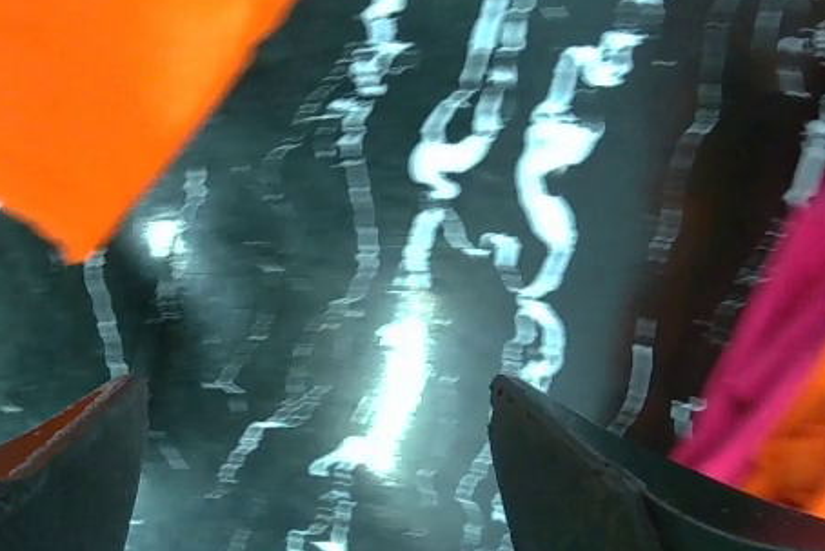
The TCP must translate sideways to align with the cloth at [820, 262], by 19.2cm right.
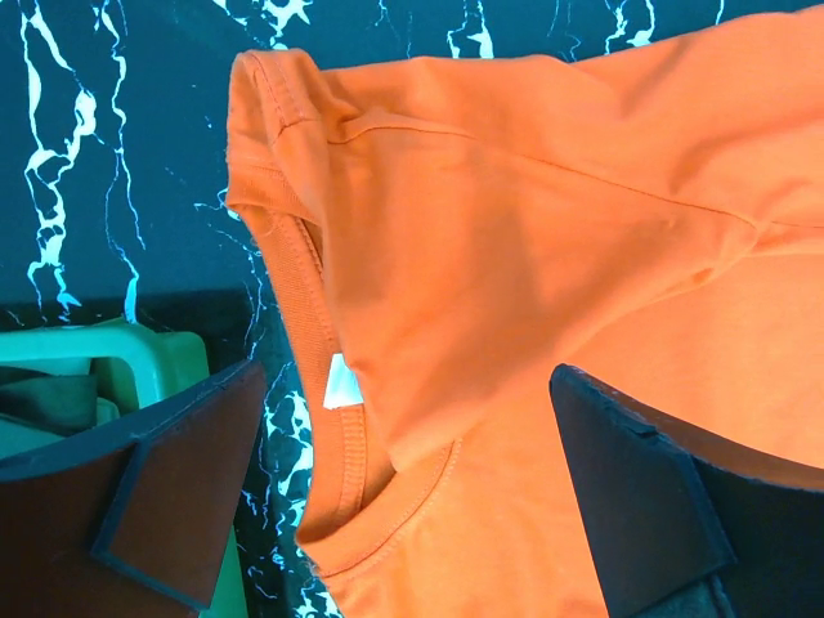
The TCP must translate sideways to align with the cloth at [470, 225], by 2.6cm right.
